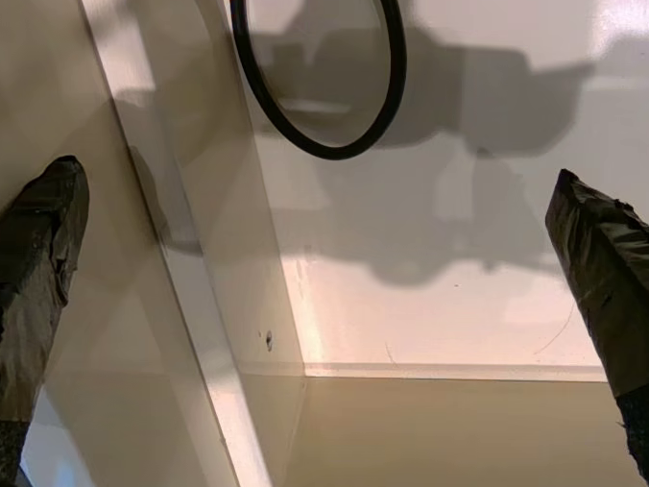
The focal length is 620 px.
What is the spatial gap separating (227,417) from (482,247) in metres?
0.11

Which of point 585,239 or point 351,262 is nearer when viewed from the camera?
point 585,239

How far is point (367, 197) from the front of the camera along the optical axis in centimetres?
22.9

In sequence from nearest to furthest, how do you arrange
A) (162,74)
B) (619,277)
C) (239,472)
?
1. (619,277)
2. (162,74)
3. (239,472)

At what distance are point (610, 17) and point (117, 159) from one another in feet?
0.48

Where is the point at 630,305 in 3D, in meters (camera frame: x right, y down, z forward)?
(0.049, 0.010, 0.105)

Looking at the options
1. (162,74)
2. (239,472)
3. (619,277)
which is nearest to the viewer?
(619,277)

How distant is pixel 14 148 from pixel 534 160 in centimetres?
16.4

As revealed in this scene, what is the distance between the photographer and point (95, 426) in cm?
13.8

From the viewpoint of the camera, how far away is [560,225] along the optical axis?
13.3cm

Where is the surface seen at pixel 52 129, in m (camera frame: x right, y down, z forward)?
(-0.057, -0.024, 0.125)

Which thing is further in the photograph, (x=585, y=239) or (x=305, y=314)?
(x=305, y=314)

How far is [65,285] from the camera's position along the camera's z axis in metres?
0.11

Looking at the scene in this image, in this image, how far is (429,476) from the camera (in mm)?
243

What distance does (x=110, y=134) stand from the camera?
0.15 m

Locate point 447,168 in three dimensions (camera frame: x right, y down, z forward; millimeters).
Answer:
(42, -26, 219)

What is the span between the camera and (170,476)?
6.88 inches

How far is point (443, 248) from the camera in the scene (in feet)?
0.78

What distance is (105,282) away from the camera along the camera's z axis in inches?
5.63

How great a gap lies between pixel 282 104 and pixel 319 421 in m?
0.13

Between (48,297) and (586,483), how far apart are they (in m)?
0.21
